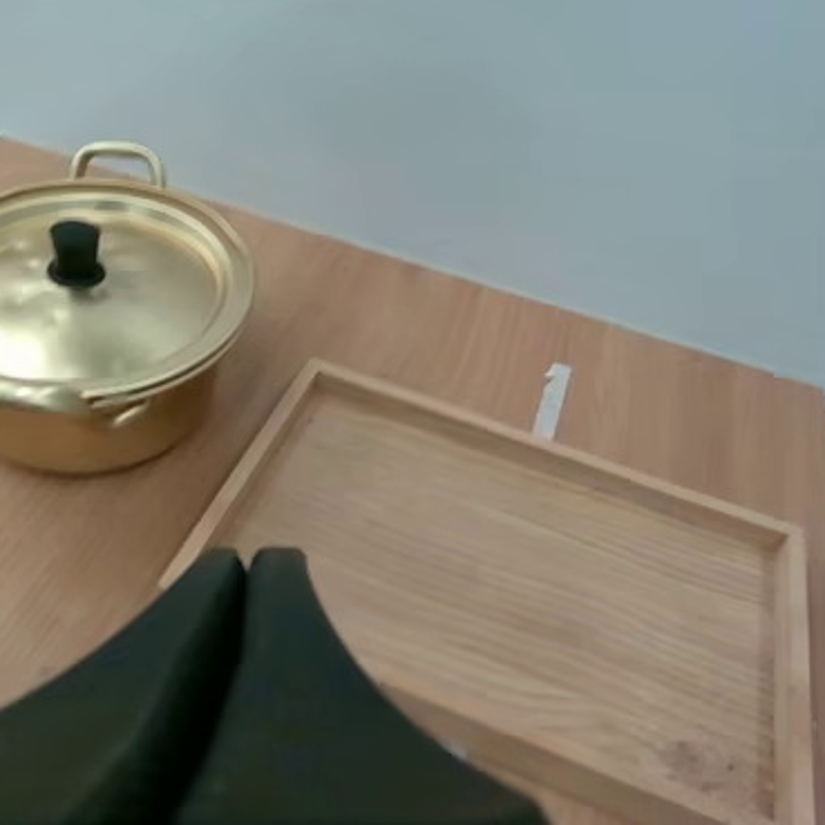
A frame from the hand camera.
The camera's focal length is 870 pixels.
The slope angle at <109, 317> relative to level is 7 degrees.
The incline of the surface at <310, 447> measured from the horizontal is 1 degree.
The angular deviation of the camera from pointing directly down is 46 degrees.
